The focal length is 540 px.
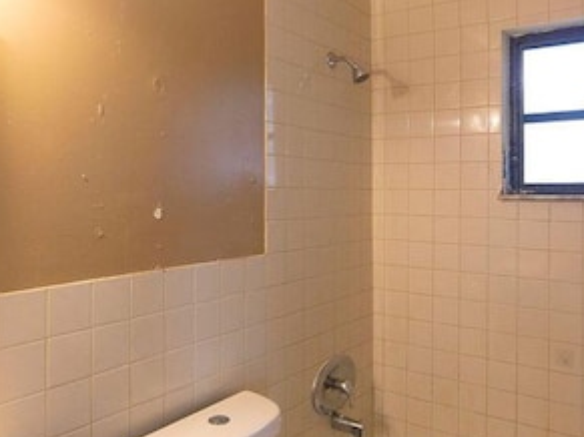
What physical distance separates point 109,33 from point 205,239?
615 millimetres

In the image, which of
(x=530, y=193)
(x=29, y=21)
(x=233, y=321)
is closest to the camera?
(x=29, y=21)

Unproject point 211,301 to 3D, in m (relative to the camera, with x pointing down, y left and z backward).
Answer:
(0.25, 0.24, -1.59)

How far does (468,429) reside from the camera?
2.23m

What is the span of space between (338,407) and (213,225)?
3.30 ft

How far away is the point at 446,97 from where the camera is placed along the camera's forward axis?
2.25m

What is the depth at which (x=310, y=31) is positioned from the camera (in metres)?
2.02

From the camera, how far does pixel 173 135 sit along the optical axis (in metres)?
1.47

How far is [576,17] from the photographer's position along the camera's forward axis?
1.99 metres

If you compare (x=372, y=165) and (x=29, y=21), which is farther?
(x=372, y=165)

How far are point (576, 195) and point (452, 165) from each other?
0.47 metres

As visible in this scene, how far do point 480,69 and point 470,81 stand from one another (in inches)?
2.3

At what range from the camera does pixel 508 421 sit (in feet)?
7.05

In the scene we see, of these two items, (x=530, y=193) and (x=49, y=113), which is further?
(x=530, y=193)

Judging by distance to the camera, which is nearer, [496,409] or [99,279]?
[99,279]

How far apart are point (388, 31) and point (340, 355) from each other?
55.6 inches

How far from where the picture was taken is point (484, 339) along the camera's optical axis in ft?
7.19

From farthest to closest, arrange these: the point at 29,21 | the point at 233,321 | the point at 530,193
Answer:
the point at 530,193, the point at 233,321, the point at 29,21

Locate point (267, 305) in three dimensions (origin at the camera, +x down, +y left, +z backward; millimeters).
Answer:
(292, 82, -1804)

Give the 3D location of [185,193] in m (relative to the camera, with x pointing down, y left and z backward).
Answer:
(-0.07, 0.30, -1.52)

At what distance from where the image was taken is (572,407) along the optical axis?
2.03 meters

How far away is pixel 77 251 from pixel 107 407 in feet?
1.27

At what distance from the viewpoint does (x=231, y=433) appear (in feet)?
4.45
